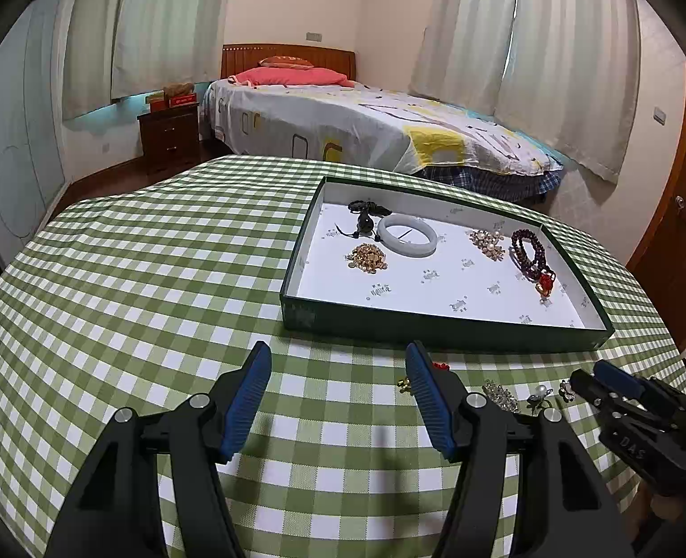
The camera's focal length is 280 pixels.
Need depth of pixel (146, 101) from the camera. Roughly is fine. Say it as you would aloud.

One hundred thirty-three centimetres.

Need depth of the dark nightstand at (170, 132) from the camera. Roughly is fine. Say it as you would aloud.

One hundred forty-seven centimetres.

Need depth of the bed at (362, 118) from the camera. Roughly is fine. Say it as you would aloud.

Fifty-seven centimetres.

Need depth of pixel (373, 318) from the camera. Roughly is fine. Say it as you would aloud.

Seventeen centimetres.

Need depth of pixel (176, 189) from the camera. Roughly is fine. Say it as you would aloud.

Thirty-five centimetres.

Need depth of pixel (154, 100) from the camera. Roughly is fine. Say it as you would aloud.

One hundred thirty-four centimetres.

